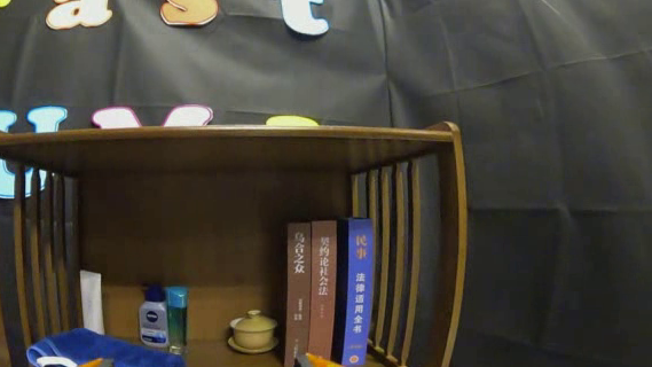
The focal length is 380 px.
Question: checking depth order, point (460, 44) or the bottle at (154, 317) nearer the camera?
Answer: The bottle at (154, 317), by the look of it.

Question: distance from camera to the small wooden cabinet at (215, 282)?
Answer: Approximately 64.8 cm.

Question: Work out which of the small lidded pot at (253, 330) and point (138, 55) is closer to the camera.
Answer: The small lidded pot at (253, 330) is the nearer one.

Question: Could you estimate how far point (174, 99) is from the camera?
Answer: That's 102.2 cm.

